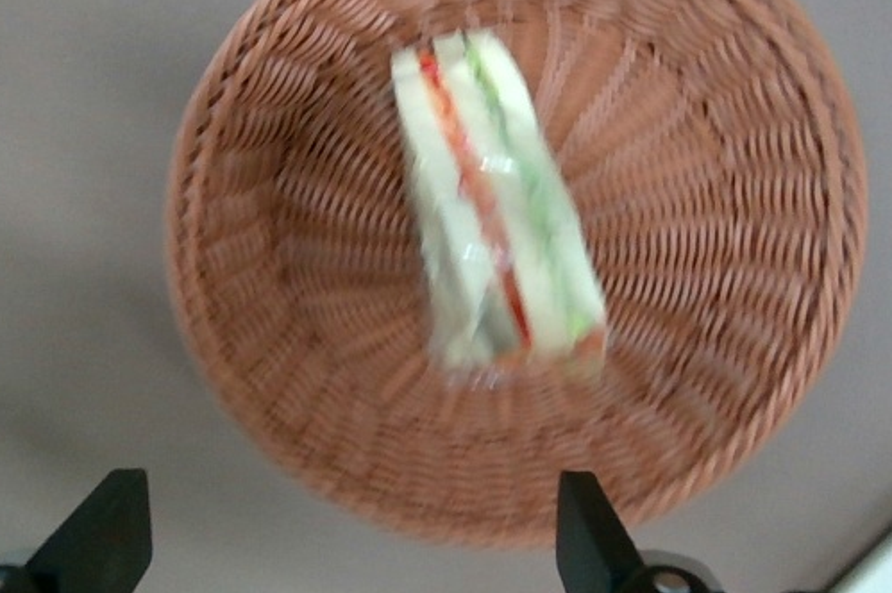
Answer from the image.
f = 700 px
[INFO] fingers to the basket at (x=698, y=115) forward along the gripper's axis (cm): 16.7
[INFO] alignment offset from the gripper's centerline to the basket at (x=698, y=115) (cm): right by 14.4, up by 9.1
